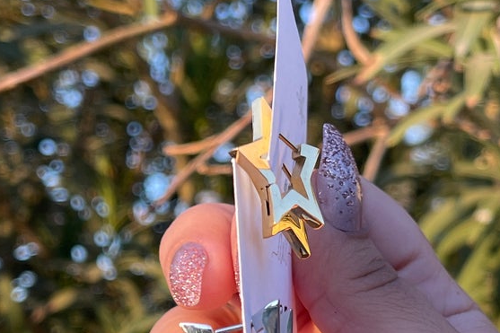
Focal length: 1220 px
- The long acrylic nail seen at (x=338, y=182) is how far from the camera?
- approximately 0.273 meters
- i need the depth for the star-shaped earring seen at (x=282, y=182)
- approximately 0.217 meters
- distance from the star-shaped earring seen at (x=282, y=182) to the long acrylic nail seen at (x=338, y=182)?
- approximately 0.058 meters
